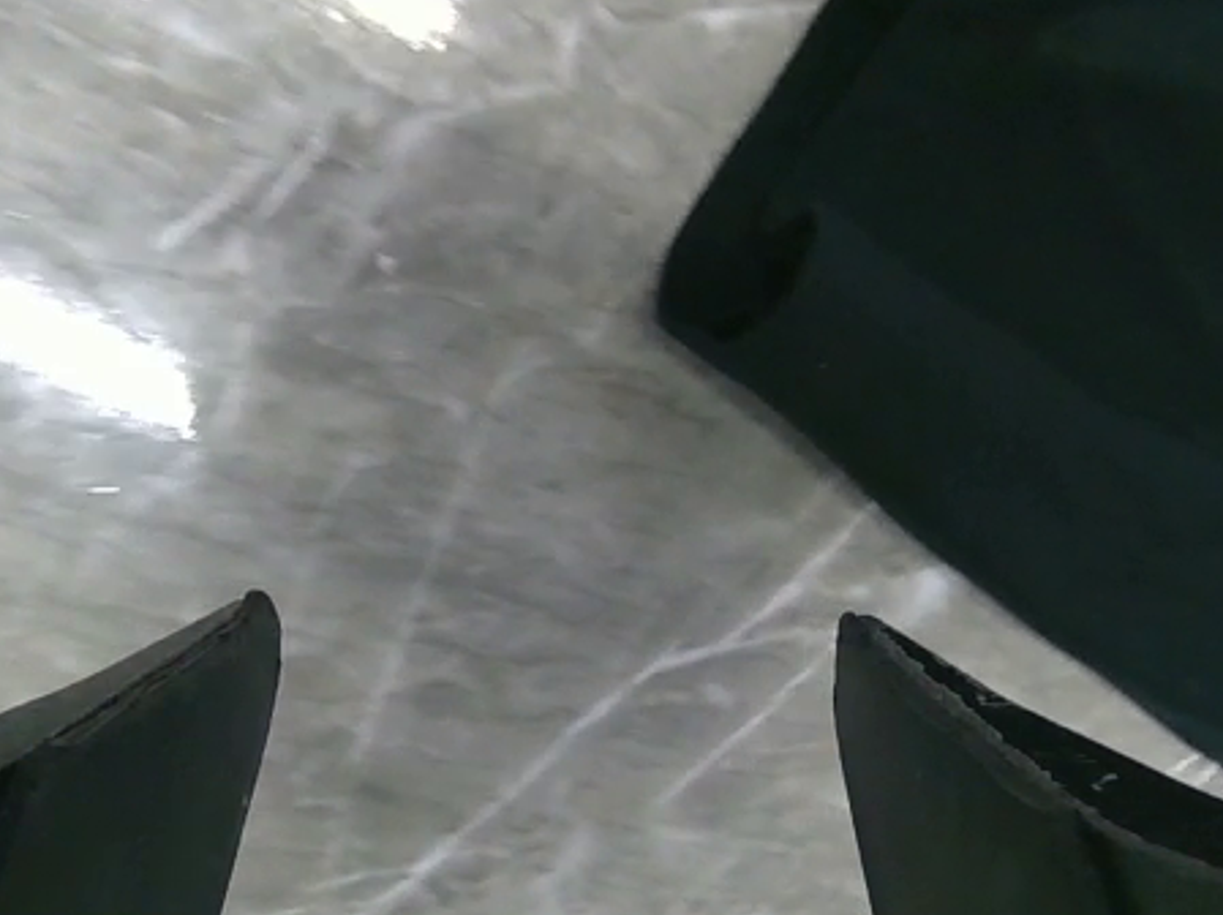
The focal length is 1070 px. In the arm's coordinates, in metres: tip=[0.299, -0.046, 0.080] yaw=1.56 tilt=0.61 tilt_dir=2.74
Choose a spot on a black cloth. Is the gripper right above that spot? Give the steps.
Black cloth: at (1079, 238)
Going straight down, the gripper lands at: (479, 480)
Error right in the image ≈ 0.127 m
Error up in the image ≈ 0.047 m
Image right, in the arm's axes = (cos(yaw), sin(yaw)) = (cos(1.56), sin(1.56)) = (0.011, 1.000)
Image up, in the arm's axes = (-sin(yaw), cos(yaw)) = (-1.000, 0.011)
Move = error right × image right + error up × image up = 0.127 × (0.011, 1.000) + 0.047 × (-1.000, 0.011) = (-0.046, 0.128) m
Target = tip + move = (0.299, -0.046) + (-0.046, 0.128) = (0.253, 0.082) m
Distance to move = √((-0.046)² + 0.128²) = 0.136 m
Lined up (within 0.02 m)? 0.136 ≥ 0.02, so no
